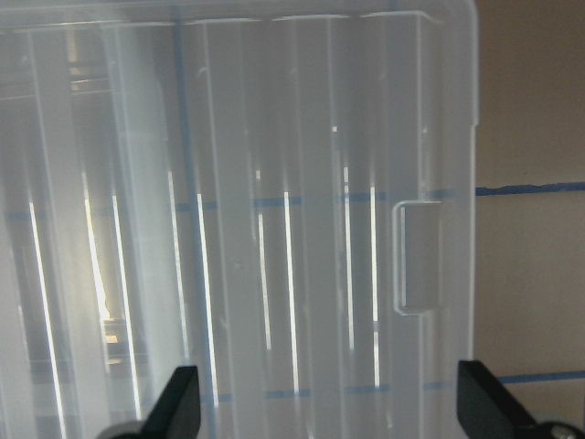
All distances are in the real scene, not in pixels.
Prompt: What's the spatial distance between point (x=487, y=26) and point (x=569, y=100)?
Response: approx 128 mm

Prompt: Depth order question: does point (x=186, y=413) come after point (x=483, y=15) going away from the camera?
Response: No

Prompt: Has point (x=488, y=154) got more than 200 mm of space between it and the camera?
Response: Yes

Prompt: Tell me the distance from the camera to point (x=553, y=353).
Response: Somewhere near 529 mm.

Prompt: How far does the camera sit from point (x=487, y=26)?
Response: It's 469 mm away.

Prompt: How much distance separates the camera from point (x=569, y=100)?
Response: Looks like 483 mm.

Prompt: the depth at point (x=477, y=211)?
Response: It's roughly 501 mm from the lens.

